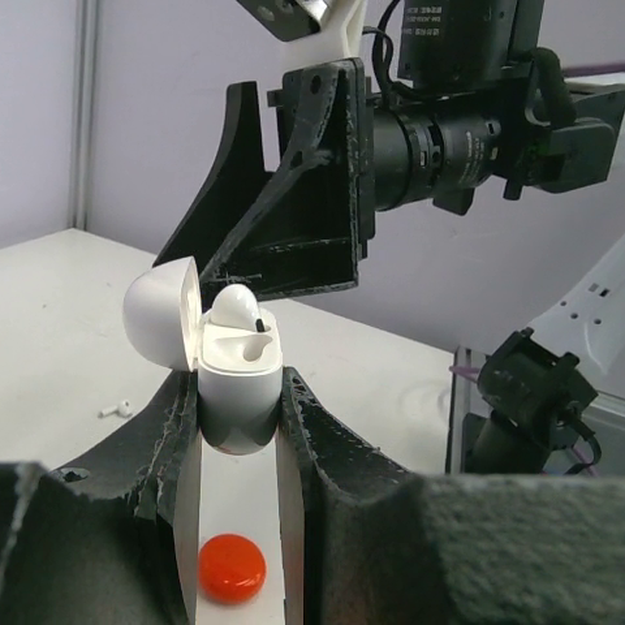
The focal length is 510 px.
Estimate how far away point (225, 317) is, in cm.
13.4
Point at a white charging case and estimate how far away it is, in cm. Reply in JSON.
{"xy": [236, 361], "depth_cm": 11.8}
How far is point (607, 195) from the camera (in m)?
0.66
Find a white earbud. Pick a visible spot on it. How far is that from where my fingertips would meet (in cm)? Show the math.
Where the fingertips would meet: at (241, 379), depth ≈ 14.9 cm
White earbud: at (233, 309), depth ≈ 13.4 cm
Forward = object depth - fingertip depth = 13.4 - 14.9 = -1.5 cm
Right of the fingertips ≈ -0.2 cm
Down from the fingertips ≈ -2.0 cm
Total distance = √(forward² + right² + down²) = √((-1.5)² + (-0.2)² + (-2.0)²) = 2.5 cm
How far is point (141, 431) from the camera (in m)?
0.10
